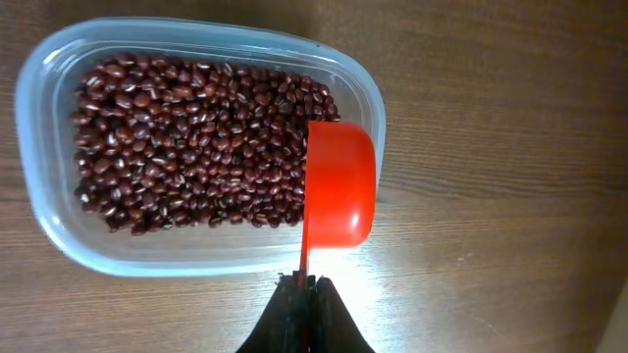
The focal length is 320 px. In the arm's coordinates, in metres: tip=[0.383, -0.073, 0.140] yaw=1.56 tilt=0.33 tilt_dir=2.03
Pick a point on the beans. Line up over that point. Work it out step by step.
Beans: at (186, 137)
Going straight down, the gripper lands at: (261, 191)
Offset right in the picture ≈ -0.038 m
Offset up in the picture ≈ 0.033 m
Picture right, in the arm's axes = (cos(yaw), sin(yaw)) = (cos(1.56), sin(1.56)) = (0.011, 1.000)
Picture up, in the arm's axes = (-sin(yaw), cos(yaw)) = (-1.000, 0.011)
Move = offset right · picture right + offset up · picture up = -0.038 · (0.011, 1.000) + 0.033 · (-1.000, 0.011) = (-0.033, -0.038) m
New position = tip + move = (0.383, -0.073) + (-0.033, -0.038) = (0.350, -0.111) m
Length of the move = √((-0.033)² + (-0.038)²) = 0.050 m
Lined up before the move (within 0.02 m)? 0.050 ≥ 0.02, so no
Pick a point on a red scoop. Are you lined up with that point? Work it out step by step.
Red scoop: at (340, 186)
Going straight down, the gripper lands at: (261, 191)
Offset right in the picture ≈ 0.013 m
Offset up in the picture ≈ 0.028 m
Picture right, in the arm's axes = (cos(yaw), sin(yaw)) = (cos(1.56), sin(1.56)) = (0.011, 1.000)
Picture up, in the arm's axes = (-sin(yaw), cos(yaw)) = (-1.000, 0.011)
Move = offset right · picture right + offset up · picture up = 0.013 · (0.011, 1.000) + 0.028 · (-1.000, 0.011) = (-0.028, 0.013) m
New position = tip + move = (0.383, -0.073) + (-0.028, 0.013) = (0.355, -0.060) m
Length of the move = √((-0.028)² + 0.013²) = 0.031 m
Lined up (within 0.02 m)? 0.031 ≥ 0.02, so no
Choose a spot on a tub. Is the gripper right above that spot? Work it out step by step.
Tub: at (196, 260)
Going straight down, the gripper lands at: (261, 191)
Offset right in the picture ≈ -0.038 m
Offset up in the picture ≈ -0.027 m
Picture right, in the arm's axes = (cos(yaw), sin(yaw)) = (cos(1.56), sin(1.56)) = (0.011, 1.000)
Picture up, in the arm's axes = (-sin(yaw), cos(yaw)) = (-1.000, 0.011)
Move = offset right · picture right + offset up · picture up = -0.038 · (0.011, 1.000) + (-0.027) · (-1.000, 0.011) = (0.027, -0.038) m
New position = tip + move = (0.383, -0.073) + (0.027, -0.038) = (0.410, -0.111) m
Length of the move = √(0.027² + (-0.038)²) = 0.047 m
Lined up (within 0.02 m)? 0.047 ≥ 0.02, so no
